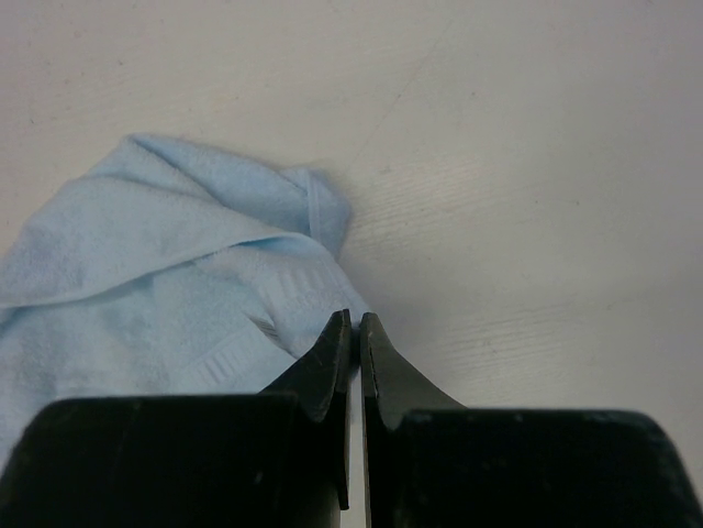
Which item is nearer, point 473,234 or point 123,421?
point 123,421

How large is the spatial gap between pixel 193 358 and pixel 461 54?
27.6cm

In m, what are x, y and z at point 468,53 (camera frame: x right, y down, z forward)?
(0.071, -0.143, 0.282)

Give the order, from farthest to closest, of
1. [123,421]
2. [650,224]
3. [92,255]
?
[92,255] > [650,224] > [123,421]

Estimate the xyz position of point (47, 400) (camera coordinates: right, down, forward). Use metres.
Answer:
(-0.229, 0.095, 0.312)

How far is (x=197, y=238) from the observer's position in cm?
28.8

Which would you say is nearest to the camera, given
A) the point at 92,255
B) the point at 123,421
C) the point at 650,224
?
the point at 123,421

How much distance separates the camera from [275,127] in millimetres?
297

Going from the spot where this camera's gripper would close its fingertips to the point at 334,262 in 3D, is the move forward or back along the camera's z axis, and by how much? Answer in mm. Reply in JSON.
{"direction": "forward", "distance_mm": 128}

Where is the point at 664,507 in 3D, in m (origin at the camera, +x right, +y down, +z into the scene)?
(0.021, 0.016, 0.029)

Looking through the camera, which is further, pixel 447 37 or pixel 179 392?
pixel 179 392

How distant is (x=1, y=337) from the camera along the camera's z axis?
1.023 feet

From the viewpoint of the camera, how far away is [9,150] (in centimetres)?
32.0

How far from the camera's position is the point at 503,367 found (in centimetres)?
28.4

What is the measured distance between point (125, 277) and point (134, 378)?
7.5cm

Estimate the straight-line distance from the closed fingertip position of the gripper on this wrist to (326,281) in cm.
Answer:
12.3

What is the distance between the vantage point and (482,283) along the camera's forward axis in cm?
28.4

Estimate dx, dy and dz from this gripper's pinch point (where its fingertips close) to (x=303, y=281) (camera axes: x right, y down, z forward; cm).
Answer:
(-3.4, -1.2, 12.0)

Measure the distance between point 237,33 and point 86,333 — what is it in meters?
0.241

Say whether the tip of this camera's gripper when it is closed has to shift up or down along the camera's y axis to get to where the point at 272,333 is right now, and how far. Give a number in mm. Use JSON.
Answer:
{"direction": "down", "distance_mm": 25}

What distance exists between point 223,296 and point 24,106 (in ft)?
0.689

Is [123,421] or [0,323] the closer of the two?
[123,421]

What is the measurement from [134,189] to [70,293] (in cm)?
9.0

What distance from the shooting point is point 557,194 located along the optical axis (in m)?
0.278

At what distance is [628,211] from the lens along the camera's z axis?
27.3cm

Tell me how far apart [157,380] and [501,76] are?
1.044 ft

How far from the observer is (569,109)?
0.904 ft
